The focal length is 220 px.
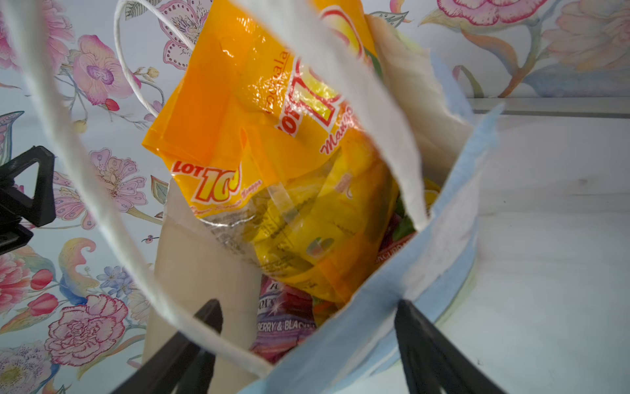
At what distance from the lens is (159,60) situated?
0.435m

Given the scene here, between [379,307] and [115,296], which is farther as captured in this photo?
[115,296]

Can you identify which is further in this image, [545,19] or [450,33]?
[450,33]

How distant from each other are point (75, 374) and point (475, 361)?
2.522 ft

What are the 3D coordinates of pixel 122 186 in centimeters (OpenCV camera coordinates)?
(-38.0, 0.0, 45.5)

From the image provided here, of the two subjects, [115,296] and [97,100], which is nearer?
[97,100]

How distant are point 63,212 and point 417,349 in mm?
599

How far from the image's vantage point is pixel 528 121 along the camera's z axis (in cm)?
28.2

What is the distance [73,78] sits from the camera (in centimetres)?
37.5

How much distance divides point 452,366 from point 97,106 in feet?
1.883

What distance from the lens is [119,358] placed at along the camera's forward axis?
53.6 centimetres

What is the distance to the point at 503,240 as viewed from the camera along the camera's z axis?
0.243m

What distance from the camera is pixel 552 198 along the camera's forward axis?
0.235 meters

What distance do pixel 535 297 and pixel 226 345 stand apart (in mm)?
283

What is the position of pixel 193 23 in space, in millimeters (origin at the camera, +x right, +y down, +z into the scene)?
(-232, -313, 452)

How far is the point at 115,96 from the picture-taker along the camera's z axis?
41.2cm

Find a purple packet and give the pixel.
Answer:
[283,327]

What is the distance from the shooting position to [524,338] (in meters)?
0.203
